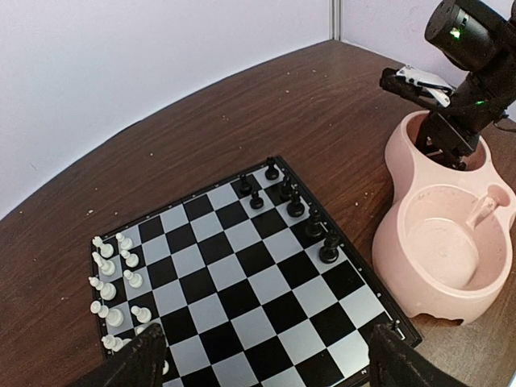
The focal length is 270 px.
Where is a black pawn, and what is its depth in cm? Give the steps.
Pixel: (296, 207)
Edges: (295, 190), (295, 217)
Size in the image = 217 - 190 = 27 px
True size ≈ 2.9 cm
Depth = focal length * true size / size in the image = 270 * 2.9 / 27 = 29.0 cm
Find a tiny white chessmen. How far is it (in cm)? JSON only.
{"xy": [106, 249], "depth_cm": 28.3}
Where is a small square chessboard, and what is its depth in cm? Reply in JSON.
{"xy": [240, 292], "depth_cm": 24.7}
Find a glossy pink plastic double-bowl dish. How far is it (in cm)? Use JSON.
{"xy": [443, 247], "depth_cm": 25.4}
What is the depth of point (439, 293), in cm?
18.7
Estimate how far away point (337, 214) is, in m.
0.310
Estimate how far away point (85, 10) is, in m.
0.329
